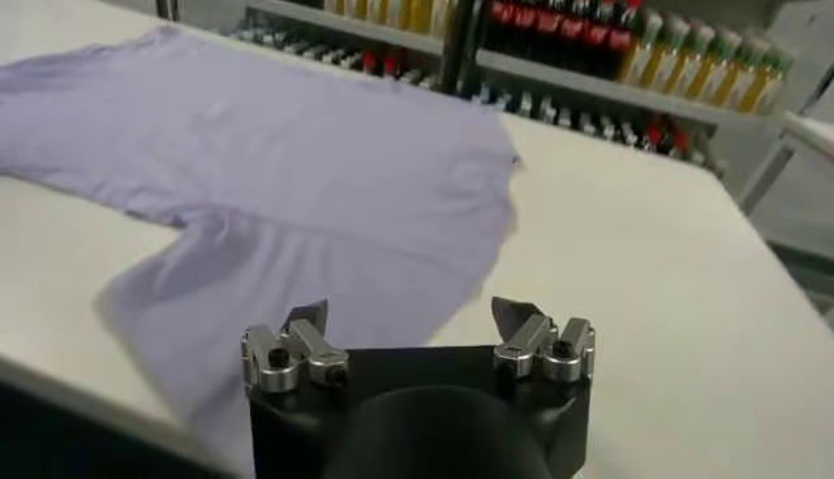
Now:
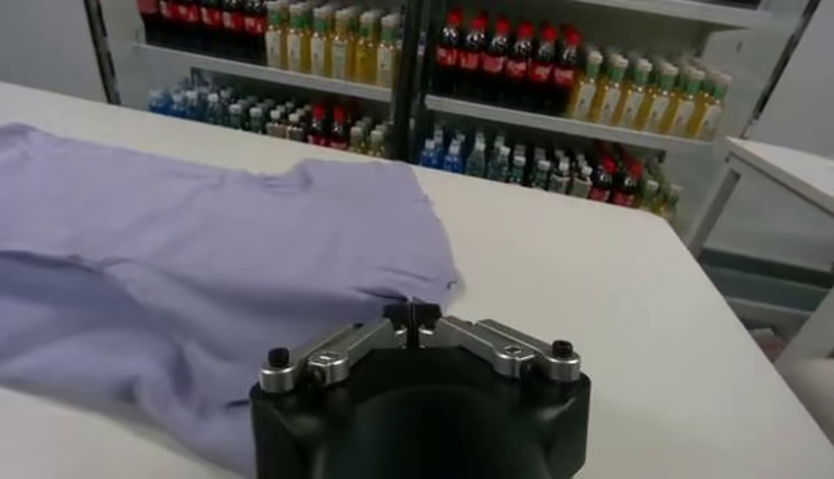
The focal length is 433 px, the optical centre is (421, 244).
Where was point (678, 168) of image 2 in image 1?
[727, 145]
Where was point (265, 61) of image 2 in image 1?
[321, 4]
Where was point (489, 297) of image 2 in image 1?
[543, 215]
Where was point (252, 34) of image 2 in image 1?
out of view
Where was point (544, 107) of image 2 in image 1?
[595, 70]
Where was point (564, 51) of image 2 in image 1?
[623, 13]
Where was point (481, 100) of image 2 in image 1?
[532, 59]
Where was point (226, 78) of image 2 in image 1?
[280, 21]
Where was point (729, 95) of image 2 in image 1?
[792, 71]
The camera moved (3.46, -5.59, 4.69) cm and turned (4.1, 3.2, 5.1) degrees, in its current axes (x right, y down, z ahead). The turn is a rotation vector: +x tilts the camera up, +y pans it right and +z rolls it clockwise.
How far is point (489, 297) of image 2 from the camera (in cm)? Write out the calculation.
In image 1: (543, 215)
Lens distortion: small
Without the rotation = (543, 215) rotated by (-4.1, -3.2, -5.1) degrees = (515, 237)
Parallax in y = 237 - 297 = -60 px
Pixels from centre = 237 - 244 = -7 px
Depth = (focal length * move down - pixels from centre * move ahead) / parallax = (433 * (-5.59) - (-7) * 4.69) / (-60) = (-2420.47 - (-32.83)) / (-60) = -2387.64 / (-60) = 39.8 cm
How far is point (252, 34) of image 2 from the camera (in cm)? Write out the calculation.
In image 1: out of view, so can't triangulate
Depth ~ 135.3 cm
